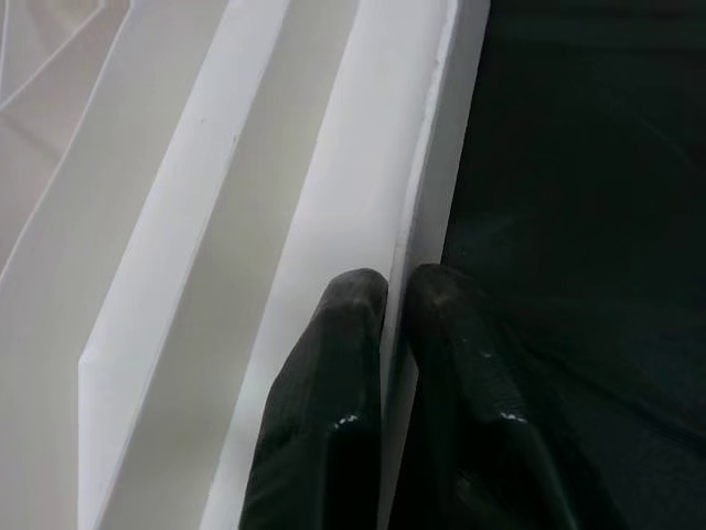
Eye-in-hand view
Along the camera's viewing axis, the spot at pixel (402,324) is 0.089 m out.
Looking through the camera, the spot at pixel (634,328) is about 0.106 m away.
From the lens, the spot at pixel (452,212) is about 0.142 m away.
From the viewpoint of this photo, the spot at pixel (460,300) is 0.074 m away.
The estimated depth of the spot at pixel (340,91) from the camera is 0.175 m.
